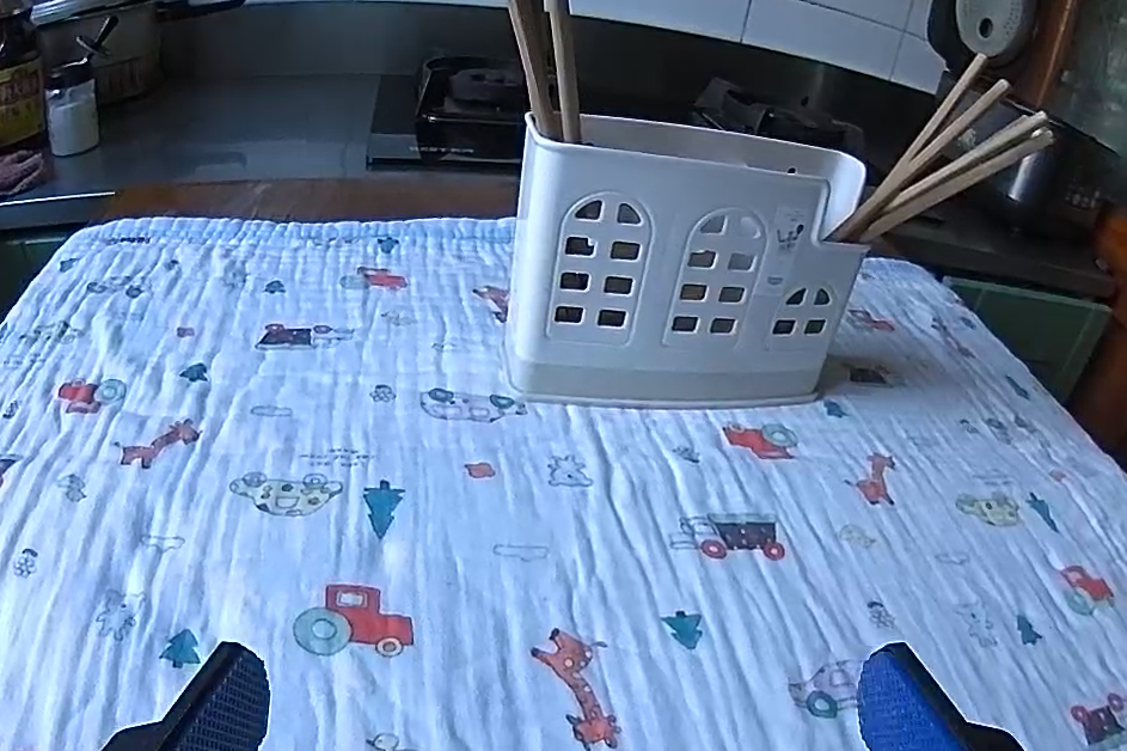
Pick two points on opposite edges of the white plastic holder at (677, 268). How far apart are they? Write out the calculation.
True size ≈ 15.6 cm
Edges: (673, 405), (701, 128)
Size in pixels = √((701 − 673)² + (405 − 128)²) = 278 px
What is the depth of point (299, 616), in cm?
26.5
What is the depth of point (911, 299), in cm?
59.8
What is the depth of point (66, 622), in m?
0.238
